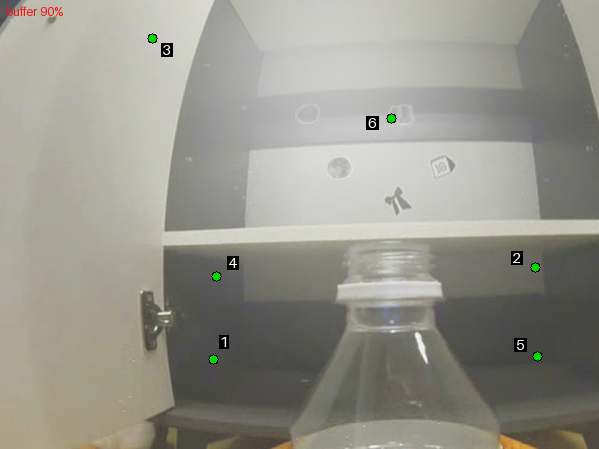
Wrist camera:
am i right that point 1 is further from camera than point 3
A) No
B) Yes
B
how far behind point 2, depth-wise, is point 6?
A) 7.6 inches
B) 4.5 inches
B
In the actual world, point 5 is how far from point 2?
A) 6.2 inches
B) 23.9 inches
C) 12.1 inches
A
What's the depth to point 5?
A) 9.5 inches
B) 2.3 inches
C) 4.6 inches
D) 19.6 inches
D
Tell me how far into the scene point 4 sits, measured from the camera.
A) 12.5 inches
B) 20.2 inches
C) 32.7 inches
B
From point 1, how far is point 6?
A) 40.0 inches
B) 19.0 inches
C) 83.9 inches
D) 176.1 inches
B
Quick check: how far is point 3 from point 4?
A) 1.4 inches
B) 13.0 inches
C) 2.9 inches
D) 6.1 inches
B
